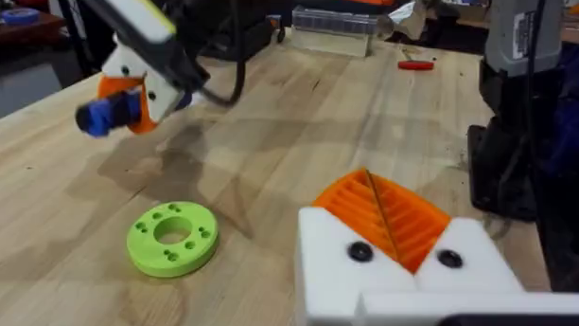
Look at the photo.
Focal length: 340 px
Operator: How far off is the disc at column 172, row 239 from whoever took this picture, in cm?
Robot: The camera is 35.9 cm from the disc at column 172, row 239.
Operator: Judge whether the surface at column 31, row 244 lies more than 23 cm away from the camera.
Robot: yes
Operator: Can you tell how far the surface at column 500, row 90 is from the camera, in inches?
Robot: 15.3 in from the camera.
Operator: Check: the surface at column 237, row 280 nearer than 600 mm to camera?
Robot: yes
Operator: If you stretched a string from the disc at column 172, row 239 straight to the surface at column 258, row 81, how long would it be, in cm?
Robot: Somewhere around 41.5 cm.
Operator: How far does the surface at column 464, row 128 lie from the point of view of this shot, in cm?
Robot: About 57.7 cm.
